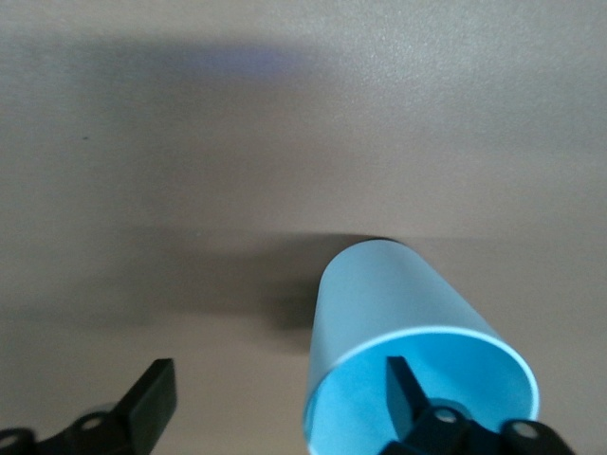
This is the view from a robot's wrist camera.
<question>What depth does the camera see the point at [319, 369] at (m)? Number only.</question>
<answer>0.121</answer>
<question>Compute the depth of the point at [502, 357] in camera coordinates. I need it in m. Number only.</question>
<answer>0.138</answer>
<question>The point at [534, 329] closer than 0.11 m to the lens? Reply YES or NO.</question>
<answer>NO.</answer>
